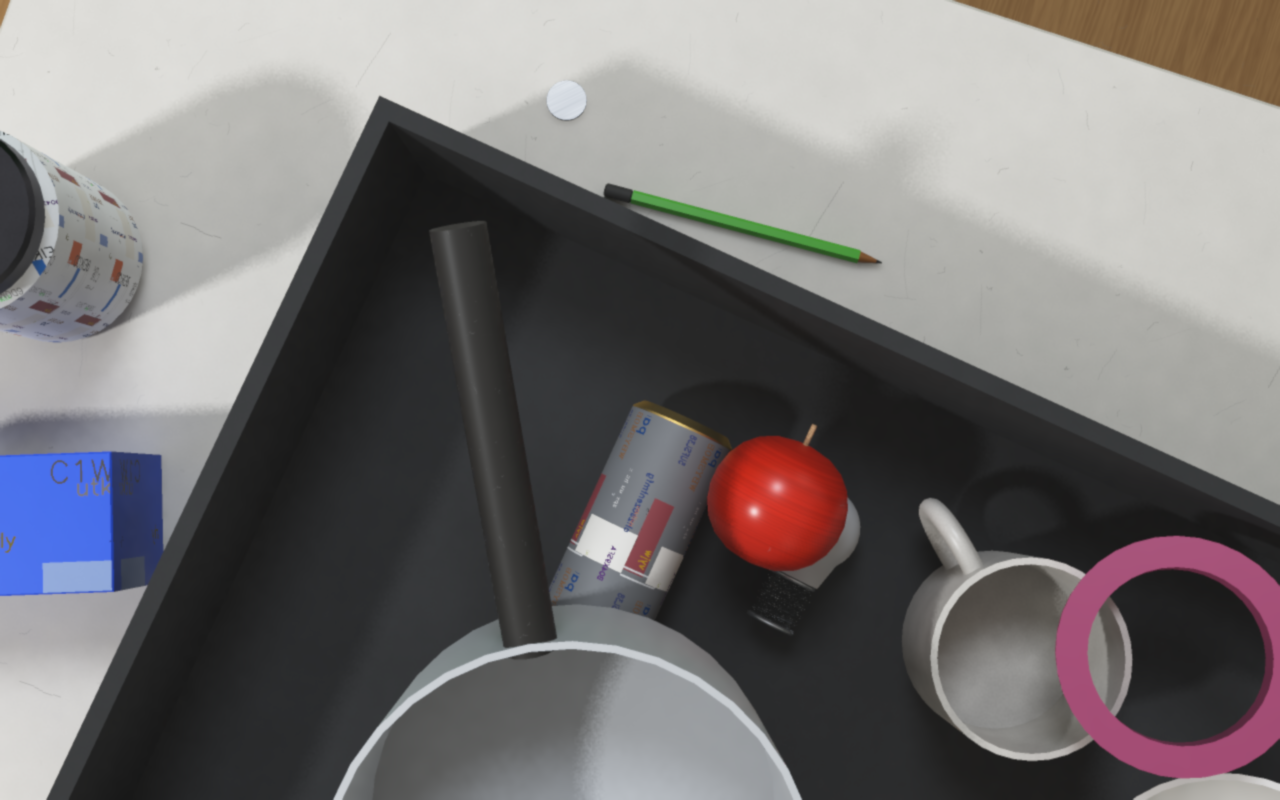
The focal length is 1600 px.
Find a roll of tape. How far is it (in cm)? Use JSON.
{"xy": [1104, 722], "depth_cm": 68.9}
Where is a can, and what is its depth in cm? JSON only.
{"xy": [641, 513], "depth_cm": 75.1}
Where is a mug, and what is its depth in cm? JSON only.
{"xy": [1004, 645], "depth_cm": 79.6}
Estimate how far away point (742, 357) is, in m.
0.81
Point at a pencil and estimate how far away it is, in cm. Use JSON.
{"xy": [737, 224], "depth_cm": 80.8}
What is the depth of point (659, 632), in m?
0.71
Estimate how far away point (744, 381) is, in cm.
80.8
